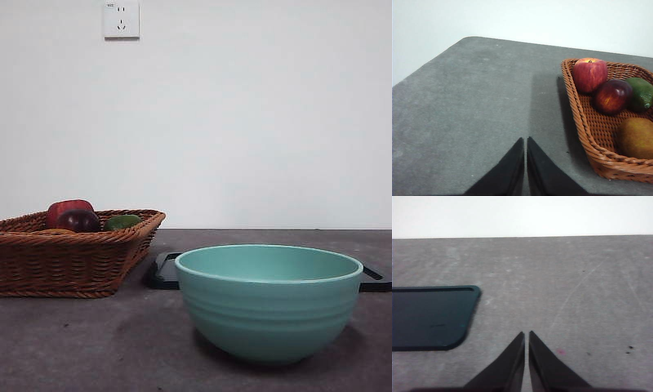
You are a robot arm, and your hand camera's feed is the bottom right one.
**Does the plate at column 429, row 316 appear on the left or right relative to the tool tip?**
left

**find the forward offset of the plate at column 429, row 316 from the fingertips along the approach axis
[meters] Digits only.**
0.176

